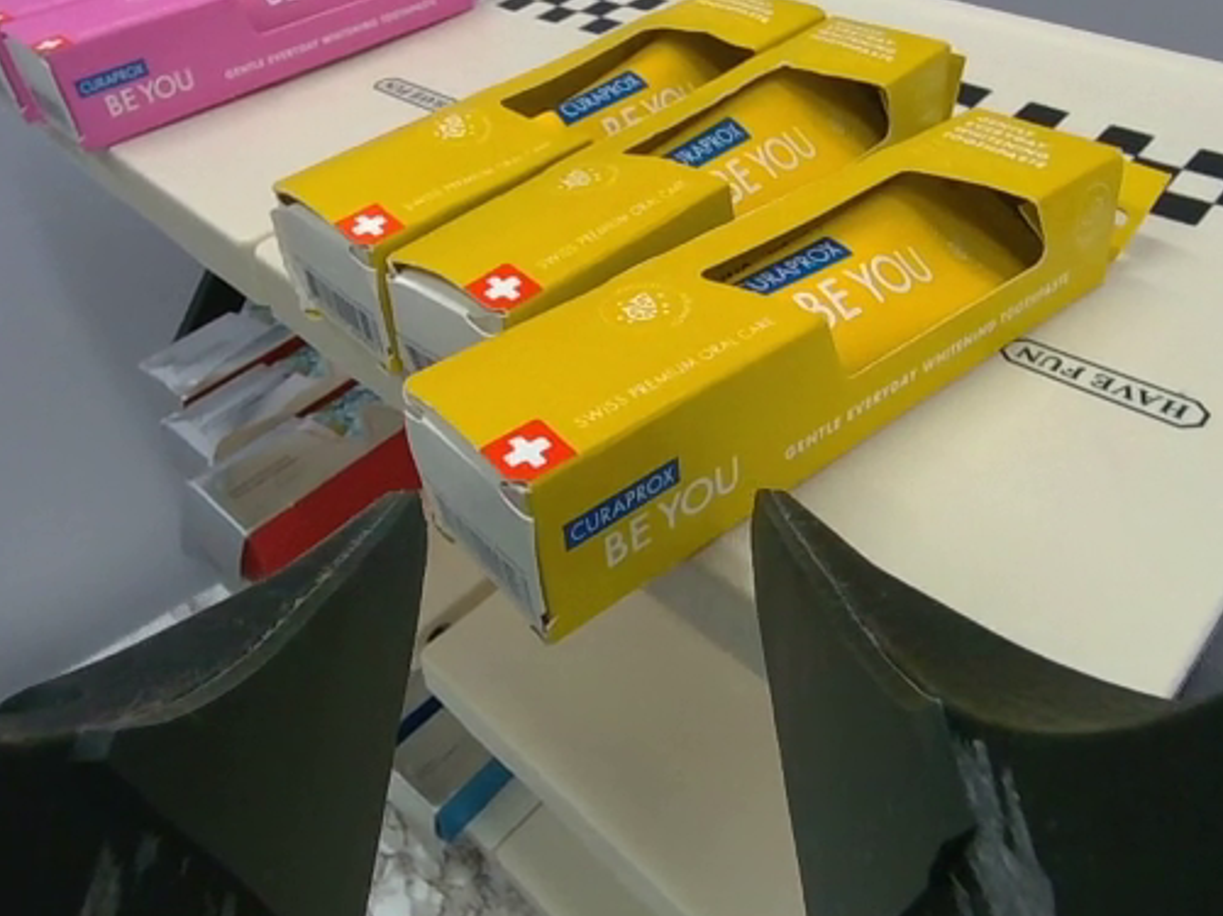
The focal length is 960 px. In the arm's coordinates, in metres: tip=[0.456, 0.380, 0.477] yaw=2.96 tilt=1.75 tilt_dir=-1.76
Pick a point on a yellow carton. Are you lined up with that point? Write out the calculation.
Yellow carton: at (599, 440)
Where the gripper would land if lowered vertically: (585, 513)
Offset right in the picture ≈ 0.003 m
Offset up in the picture ≈ 0.000 m
Picture right, in the arm's axes = (cos(yaw), sin(yaw)) = (cos(2.96), sin(2.96)) = (-0.984, 0.181)
Picture up, in the arm's axes = (-sin(yaw), cos(yaw)) = (-0.181, -0.984)
Move = offset right × picture right + offset up × picture up = 0.003 × (-0.984, 0.181) + 0.000 × (-0.181, -0.984) = (-0.003, 0.001) m
Target = tip + move = (0.456, 0.380) + (-0.003, 0.001) = (0.453, 0.381) m
Distance to move = √((-0.003)² + 0.001²) = 0.003 m
Lined up (within 0.02 m)? 0.003 < 0.02, so yes
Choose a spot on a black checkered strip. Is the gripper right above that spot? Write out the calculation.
Black checkered strip: at (1207, 174)
Where the gripper would land if lowered vertically: (585, 513)
Offset right in the picture ≈ 0.159 m
Offset up in the picture ≈ 0.123 m
Picture right, in the arm's axes = (cos(yaw), sin(yaw)) = (cos(2.96), sin(2.96)) = (-0.984, 0.181)
Picture up, in the arm's axes = (-sin(yaw), cos(yaw)) = (-0.181, -0.984)
Move = offset right × picture right + offset up × picture up = 0.159 × (-0.984, 0.181) + 0.123 × (-0.181, -0.984) = (-0.179, -0.092) m
Target = tip + move = (0.456, 0.380) + (-0.179, -0.092) = (0.277, 0.288) m
Distance to move = √((-0.179)² + (-0.092)²) = 0.201 m
Lined up (within 0.02 m)? 0.201 ≥ 0.02, so no
